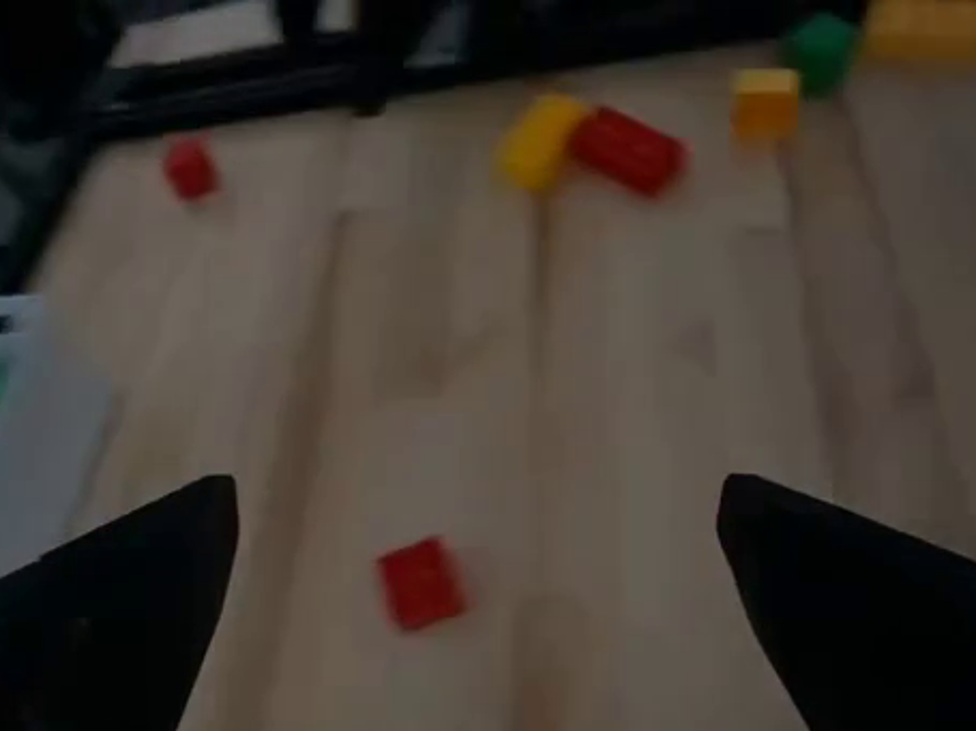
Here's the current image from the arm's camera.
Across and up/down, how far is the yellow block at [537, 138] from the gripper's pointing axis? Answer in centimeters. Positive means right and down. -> (+5.9, -5.7)
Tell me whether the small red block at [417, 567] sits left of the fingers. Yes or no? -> Yes.
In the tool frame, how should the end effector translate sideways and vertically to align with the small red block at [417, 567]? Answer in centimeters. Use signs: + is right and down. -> (-1.4, +12.4)
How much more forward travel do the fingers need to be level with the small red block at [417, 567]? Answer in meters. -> 0.168
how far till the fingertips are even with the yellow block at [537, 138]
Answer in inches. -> 14.5
